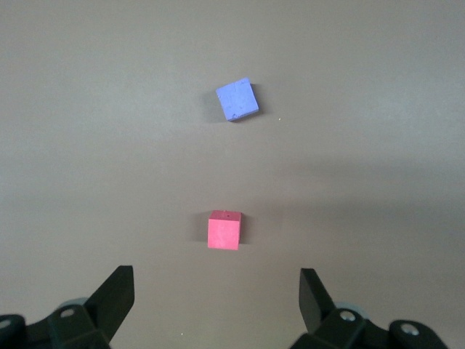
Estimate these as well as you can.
left or right for the purple-blue cube @ column 236, row 96
=> right
In the image, to point at the purple-blue cube @ column 236, row 96, up or down for the end effector?
=> up
Along the gripper's forward direction, how far do the fingertips have left to the red-pink cube @ column 223, row 222?
=> 14.6 inches
how far in front of the tool tip is the purple-blue cube @ column 236, row 96, along the approach
=> 13.8 inches
